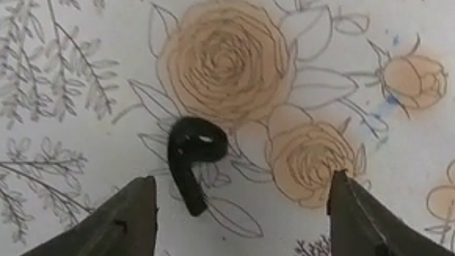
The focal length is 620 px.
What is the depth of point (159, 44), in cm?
19.2
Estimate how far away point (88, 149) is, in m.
0.199
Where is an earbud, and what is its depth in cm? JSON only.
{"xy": [196, 140], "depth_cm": 19.3}
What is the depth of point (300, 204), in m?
0.194
